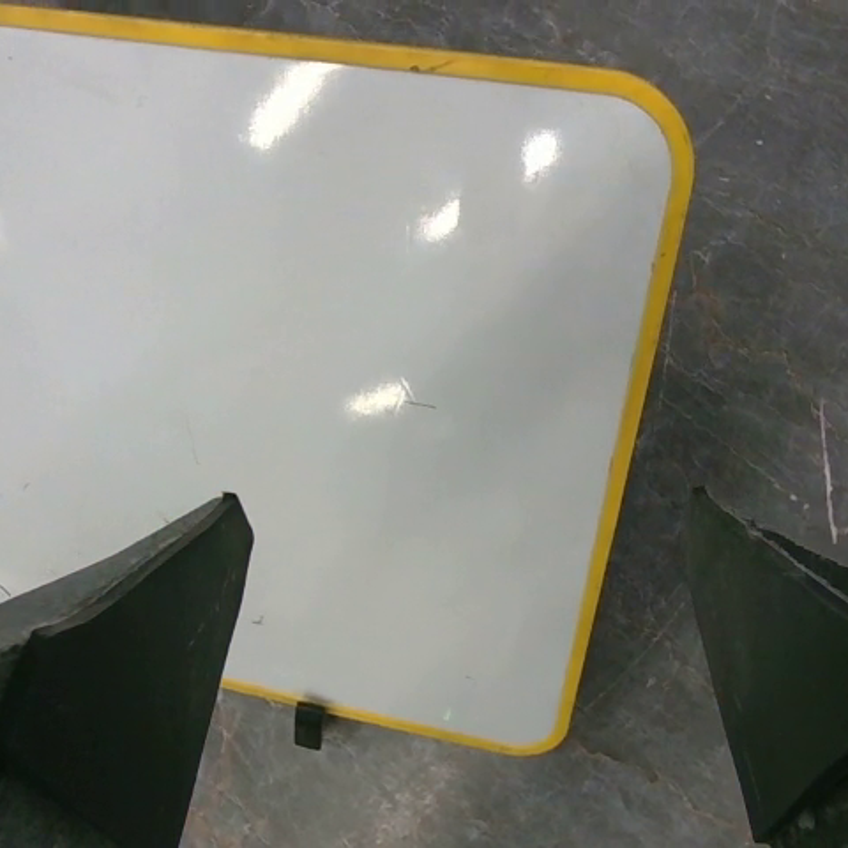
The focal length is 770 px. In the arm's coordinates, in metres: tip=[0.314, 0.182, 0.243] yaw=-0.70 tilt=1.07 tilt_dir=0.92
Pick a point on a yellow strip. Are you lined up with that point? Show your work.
Yellow strip: at (469, 66)
Where the gripper would land if it went straight down: (501, 537)
Error right in the image ≈ -0.002 m
Error up in the image ≈ 0.117 m
Image right, in the arm's axes = (cos(yaw), sin(yaw)) = (cos(-0.70), sin(-0.70)) = (0.765, -0.644)
Image up, in the arm's axes = (-sin(yaw), cos(yaw)) = (0.644, 0.765)
Move = error right * image right + error up * image up = -0.002 * (0.765, -0.644) + 0.117 * (0.644, 0.765) = (0.074, 0.091) m
Target = tip + move = (0.314, 0.182) + (0.074, 0.091) = (0.388, 0.273) m
Distance to move = sqrt(0.074^2 + 0.091^2) = 0.117 m
Lined up (within 0.02 m)? 0.117 >= 0.02, so no
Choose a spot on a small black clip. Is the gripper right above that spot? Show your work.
Small black clip: at (308, 711)
Where the gripper would land if it went straight down: (501, 537)
Error right in the image ≈ -0.093 m
Error up in the image ≈ -0.074 m
Image right, in the arm's axes = (cos(yaw), sin(yaw)) = (cos(-0.70), sin(-0.70)) = (0.765, -0.644)
Image up, in the arm's axes = (-sin(yaw), cos(yaw)) = (0.644, 0.765)
Move = error right * image right + error up * image up = -0.093 * (0.765, -0.644) + (-0.074) * (0.644, 0.765) = (-0.119, 0.003) m
Target = tip + move = (0.314, 0.182) + (-0.119, 0.003) = (0.195, 0.185) m
Distance to move = sqrt((-0.119)^2 + 0.003^2) = 0.119 m
Lined up (within 0.02 m)? 0.119 >= 0.02, so no
